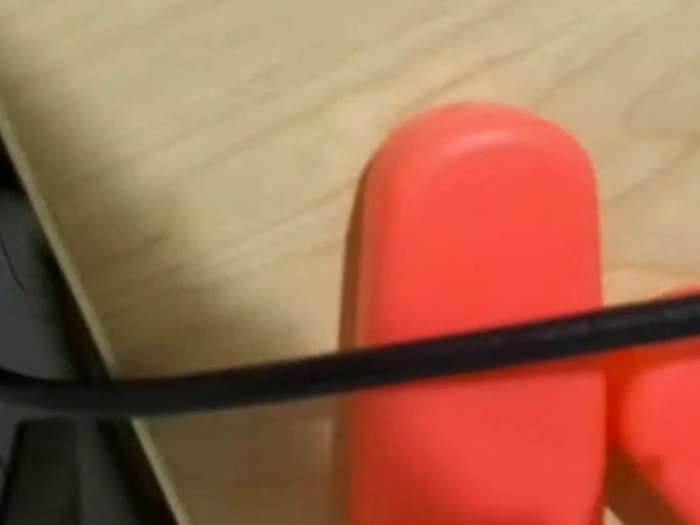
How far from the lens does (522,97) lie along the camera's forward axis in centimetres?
19.6

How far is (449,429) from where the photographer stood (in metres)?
0.187

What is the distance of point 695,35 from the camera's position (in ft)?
0.652

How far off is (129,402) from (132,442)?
24.51 inches

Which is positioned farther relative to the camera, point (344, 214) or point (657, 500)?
point (657, 500)

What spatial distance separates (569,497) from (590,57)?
68 millimetres

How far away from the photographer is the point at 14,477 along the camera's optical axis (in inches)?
5.25

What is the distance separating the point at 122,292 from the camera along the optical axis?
191 mm

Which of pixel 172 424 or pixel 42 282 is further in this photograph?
pixel 42 282

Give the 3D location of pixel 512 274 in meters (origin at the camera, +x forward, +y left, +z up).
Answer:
(0.184, -0.023, -0.002)

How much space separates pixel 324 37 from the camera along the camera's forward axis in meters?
0.187

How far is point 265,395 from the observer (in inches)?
7.26

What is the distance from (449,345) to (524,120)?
0.034 m

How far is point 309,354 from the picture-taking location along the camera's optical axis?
200mm

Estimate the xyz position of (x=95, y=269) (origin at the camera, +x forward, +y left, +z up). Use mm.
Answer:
(189, 40, -1)

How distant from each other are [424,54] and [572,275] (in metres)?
0.040

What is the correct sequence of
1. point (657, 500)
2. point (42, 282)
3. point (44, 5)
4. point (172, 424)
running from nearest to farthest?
point (44, 5) → point (172, 424) → point (657, 500) → point (42, 282)
